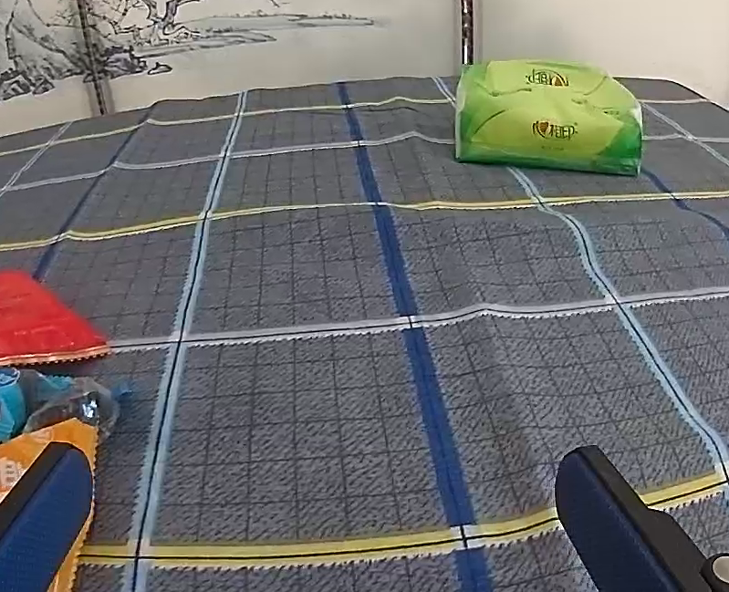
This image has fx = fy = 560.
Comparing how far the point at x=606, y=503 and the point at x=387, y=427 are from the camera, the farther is the point at x=387, y=427.
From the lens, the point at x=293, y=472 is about 19 cm away.
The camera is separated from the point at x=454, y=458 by 19 cm.
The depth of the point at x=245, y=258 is 30 cm.
